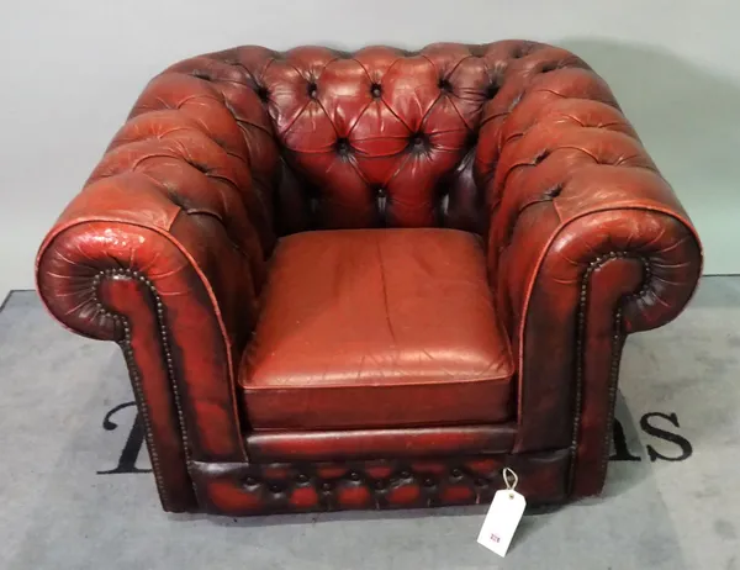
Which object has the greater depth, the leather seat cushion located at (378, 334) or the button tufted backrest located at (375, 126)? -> button tufted backrest
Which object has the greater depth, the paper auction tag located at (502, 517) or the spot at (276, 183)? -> spot at (276, 183)
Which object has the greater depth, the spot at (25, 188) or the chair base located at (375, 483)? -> spot at (25, 188)
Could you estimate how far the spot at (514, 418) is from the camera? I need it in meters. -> 2.167
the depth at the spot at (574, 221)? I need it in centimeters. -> 197.7
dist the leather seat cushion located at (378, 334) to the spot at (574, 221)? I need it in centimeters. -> 41.4
